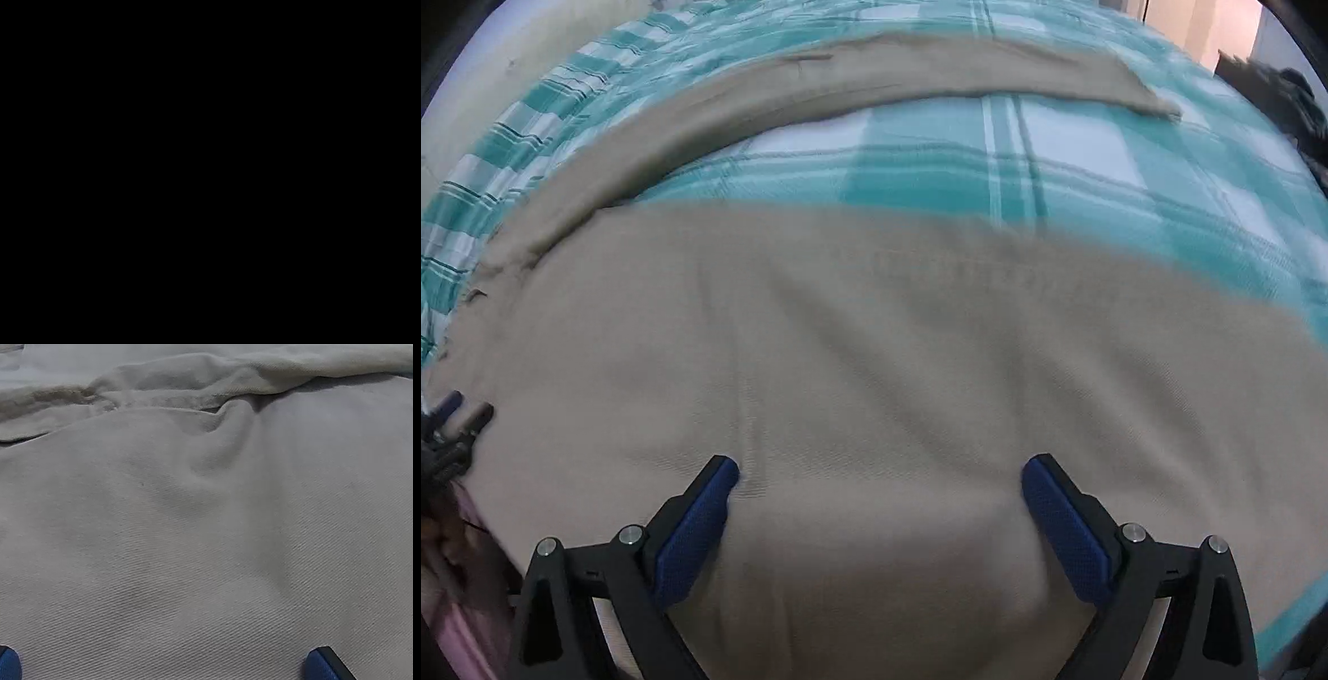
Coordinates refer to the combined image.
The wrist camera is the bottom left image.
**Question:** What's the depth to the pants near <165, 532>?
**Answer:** ~130 millimetres.

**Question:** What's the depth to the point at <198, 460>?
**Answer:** ~155 millimetres.

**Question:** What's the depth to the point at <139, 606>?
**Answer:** ~110 millimetres.

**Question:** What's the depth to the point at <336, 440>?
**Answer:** ~161 millimetres.

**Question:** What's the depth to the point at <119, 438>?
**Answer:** ~165 millimetres.

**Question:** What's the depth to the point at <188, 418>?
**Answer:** ~173 millimetres.

